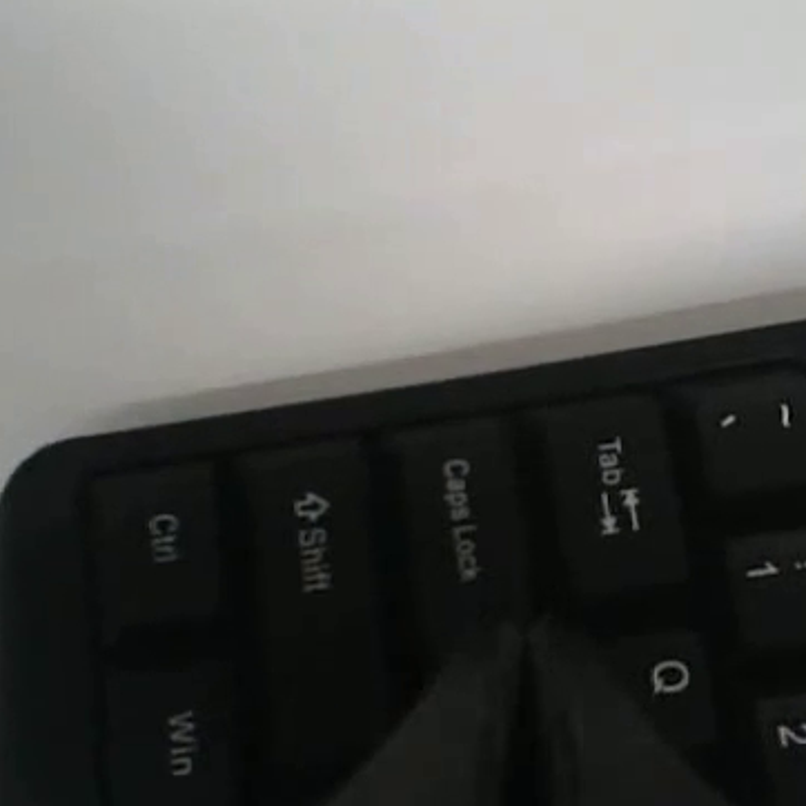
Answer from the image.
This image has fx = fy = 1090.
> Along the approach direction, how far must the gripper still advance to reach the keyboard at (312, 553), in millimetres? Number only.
24
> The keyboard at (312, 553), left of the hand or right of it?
left
